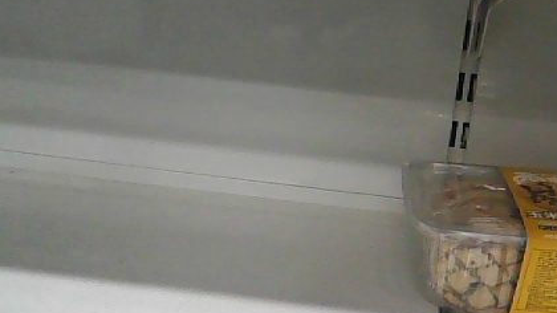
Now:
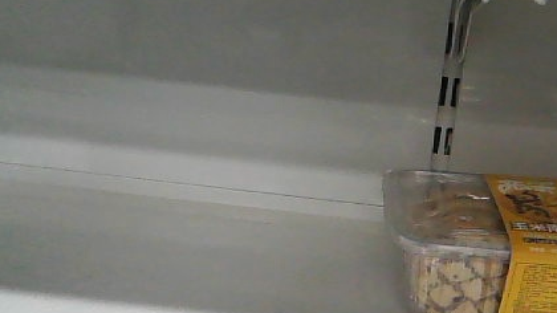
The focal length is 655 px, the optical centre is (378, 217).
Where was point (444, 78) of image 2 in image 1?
[462, 74]
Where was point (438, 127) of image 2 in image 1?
[455, 122]
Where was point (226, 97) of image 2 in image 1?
[250, 91]
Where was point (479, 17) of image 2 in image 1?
[496, 15]
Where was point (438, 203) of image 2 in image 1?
[455, 193]
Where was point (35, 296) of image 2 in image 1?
[71, 278]
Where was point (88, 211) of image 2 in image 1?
[117, 200]
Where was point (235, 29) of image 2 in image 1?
[260, 26]
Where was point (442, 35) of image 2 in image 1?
[460, 31]
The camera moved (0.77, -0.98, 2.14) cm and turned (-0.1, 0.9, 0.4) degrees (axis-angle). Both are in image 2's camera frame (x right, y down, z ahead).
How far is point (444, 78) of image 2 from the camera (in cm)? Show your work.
Match in image 1: (462, 74)
Lens distortion: small
Without the rotation = (462, 74) rotated by (0.1, -0.9, -0.4) degrees = (451, 73)
Disparity in x = 451 - 444 = 7 px, too small to triangulate
Estimated depth: about 62.5 cm
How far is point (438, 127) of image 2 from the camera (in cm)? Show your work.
Match in image 1: (455, 122)
Lens distortion: small
Without the rotation = (455, 122) rotated by (0.1, -0.9, -0.4) degrees = (444, 120)
Disparity in y = 120 - 127 = -7 px, too small to triangulate
Estimated depth: about 64.8 cm
